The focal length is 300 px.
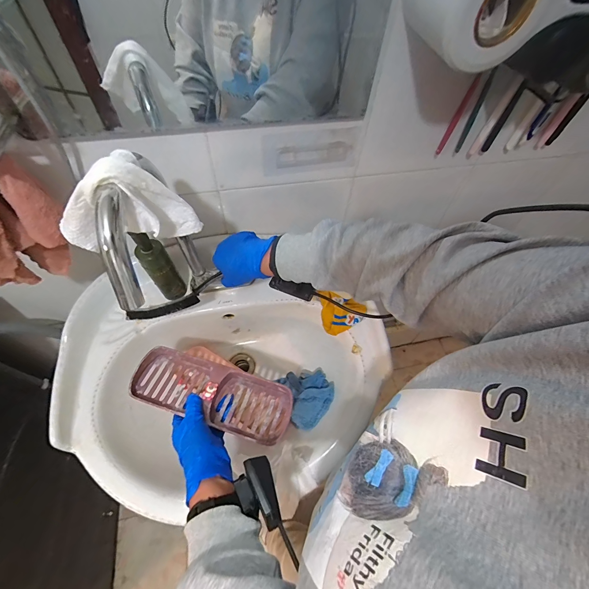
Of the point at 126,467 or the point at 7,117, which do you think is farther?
the point at 126,467

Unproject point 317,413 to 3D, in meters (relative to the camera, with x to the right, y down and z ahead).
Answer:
(0.042, 0.221, 0.548)

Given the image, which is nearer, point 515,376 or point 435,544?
point 435,544

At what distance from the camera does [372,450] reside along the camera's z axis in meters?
0.267

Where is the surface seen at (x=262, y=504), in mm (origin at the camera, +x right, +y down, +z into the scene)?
(-34, 226, 317)

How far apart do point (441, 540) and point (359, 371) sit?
0.358 m

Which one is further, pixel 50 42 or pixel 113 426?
pixel 50 42

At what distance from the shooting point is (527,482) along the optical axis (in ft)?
0.555

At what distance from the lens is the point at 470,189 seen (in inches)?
24.85

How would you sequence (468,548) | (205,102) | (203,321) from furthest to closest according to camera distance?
(205,102), (203,321), (468,548)

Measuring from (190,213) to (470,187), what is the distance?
1.906 feet

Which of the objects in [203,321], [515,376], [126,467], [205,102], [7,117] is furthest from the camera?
[205,102]

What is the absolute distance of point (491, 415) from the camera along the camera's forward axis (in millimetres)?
197

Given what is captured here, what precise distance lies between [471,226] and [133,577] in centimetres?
133.5

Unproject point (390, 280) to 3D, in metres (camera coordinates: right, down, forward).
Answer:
(0.100, -0.014, 0.307)

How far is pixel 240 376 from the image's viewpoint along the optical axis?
18.93 inches

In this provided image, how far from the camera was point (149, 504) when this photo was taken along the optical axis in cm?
43.2

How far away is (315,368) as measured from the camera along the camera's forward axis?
634 millimetres

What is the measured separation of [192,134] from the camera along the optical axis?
16.74 inches

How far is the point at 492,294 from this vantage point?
235 mm

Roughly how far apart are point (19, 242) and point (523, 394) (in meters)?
0.557

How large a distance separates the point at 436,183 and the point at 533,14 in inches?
13.20

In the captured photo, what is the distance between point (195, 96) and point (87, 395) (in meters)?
0.750
